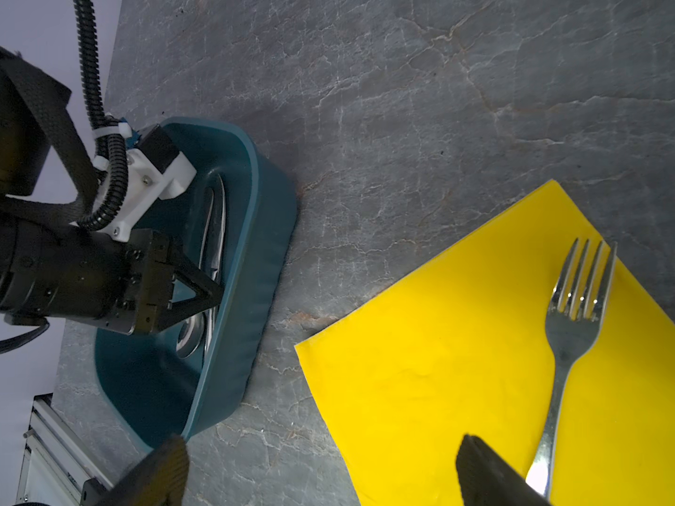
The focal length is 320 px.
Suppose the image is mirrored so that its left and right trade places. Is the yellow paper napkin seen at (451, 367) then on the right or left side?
Left.
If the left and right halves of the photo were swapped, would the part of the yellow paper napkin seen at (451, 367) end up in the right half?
No.
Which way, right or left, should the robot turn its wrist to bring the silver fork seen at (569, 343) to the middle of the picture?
Right.
